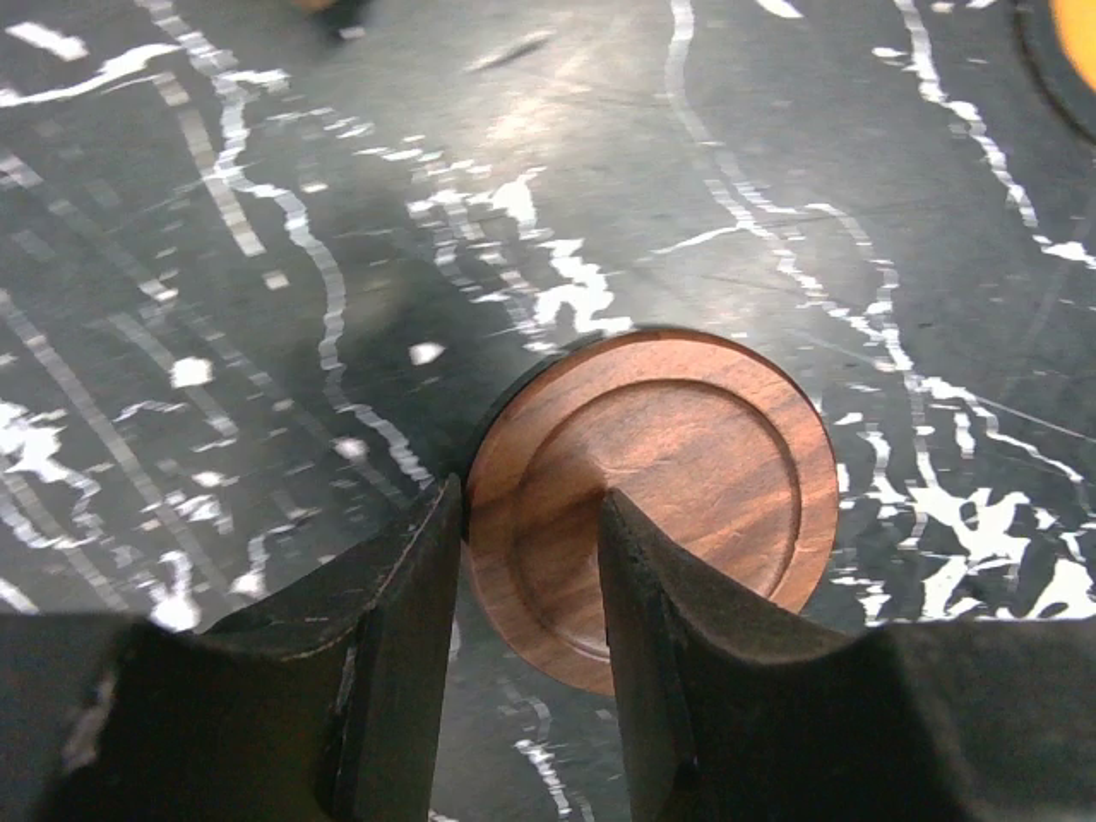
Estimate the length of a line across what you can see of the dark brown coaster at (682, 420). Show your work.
Actual size ≈ 8.5 cm
Opposite edges: (473, 576), (819, 420)
Size in pixels = √((819 − 473)² + (576 − 420)²) = 380 px
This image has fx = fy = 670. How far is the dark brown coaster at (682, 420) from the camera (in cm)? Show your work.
Distance from the camera = focal length × actual size / size in pixels = 670 × 8.5 / 380 = 15.0 cm
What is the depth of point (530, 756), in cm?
17.3
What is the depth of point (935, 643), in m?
0.033
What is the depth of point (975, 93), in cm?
14.7
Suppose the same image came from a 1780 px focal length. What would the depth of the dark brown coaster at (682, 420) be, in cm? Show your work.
Distance from the camera = focal length × actual size / size in pixels = 1780 × 8.5 / 380 = 39.8 cm
